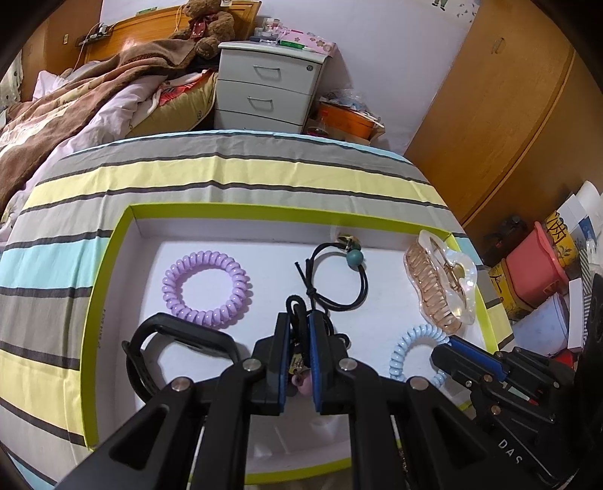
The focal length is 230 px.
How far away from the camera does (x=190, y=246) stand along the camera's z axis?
15.1cm

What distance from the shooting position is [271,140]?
0.261 m

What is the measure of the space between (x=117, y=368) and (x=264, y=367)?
96 mm

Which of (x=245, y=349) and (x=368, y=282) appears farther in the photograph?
(x=368, y=282)

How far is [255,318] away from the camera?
136mm

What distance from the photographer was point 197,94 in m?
0.644

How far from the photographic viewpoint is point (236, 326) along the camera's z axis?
0.130 meters

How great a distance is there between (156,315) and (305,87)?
34.95 inches

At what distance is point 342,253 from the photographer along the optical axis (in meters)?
0.182

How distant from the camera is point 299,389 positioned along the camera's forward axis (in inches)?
4.34

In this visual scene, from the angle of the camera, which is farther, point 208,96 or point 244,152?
point 208,96

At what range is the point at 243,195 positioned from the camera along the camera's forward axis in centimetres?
19.6

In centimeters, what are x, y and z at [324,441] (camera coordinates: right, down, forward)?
(1.5, 10.4, 10.2)

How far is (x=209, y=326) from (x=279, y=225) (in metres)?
0.081

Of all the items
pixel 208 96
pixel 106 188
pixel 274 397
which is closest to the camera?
pixel 274 397

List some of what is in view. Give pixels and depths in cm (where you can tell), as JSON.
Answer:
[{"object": "light blue spiral hair tie", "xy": [415, 347]}, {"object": "pink tub", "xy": [535, 264]}, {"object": "purple spiral hair tie", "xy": [205, 288]}, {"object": "striped cloth", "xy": [226, 170], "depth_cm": 20.9}, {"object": "brown blanket", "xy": [57, 113]}, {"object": "teal bead", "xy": [355, 258], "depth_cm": 16.8}]

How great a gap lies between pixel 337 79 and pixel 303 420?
4.457 ft

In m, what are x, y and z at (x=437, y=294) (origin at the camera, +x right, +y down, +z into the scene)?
(0.106, 0.027, 0.152)
